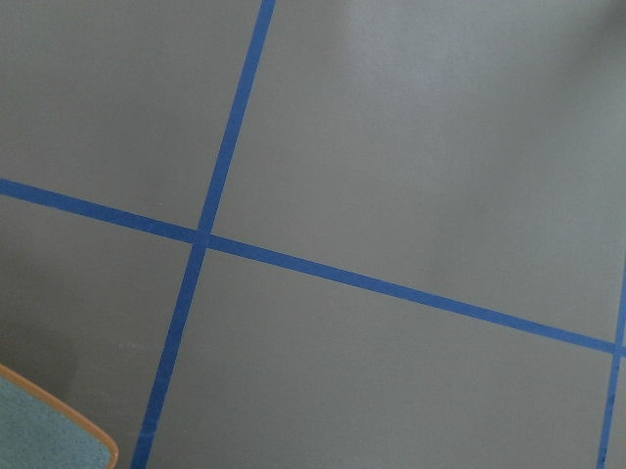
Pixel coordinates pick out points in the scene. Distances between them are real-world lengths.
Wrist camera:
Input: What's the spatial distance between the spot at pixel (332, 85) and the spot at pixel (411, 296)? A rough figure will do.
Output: That's roughly 18 centimetres.
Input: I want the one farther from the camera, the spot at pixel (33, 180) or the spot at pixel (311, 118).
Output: My answer is the spot at pixel (311, 118).
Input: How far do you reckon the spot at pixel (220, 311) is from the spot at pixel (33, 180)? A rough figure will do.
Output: They're about 15 centimetres apart.
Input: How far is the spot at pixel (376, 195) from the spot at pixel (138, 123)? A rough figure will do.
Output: Around 19 centimetres.
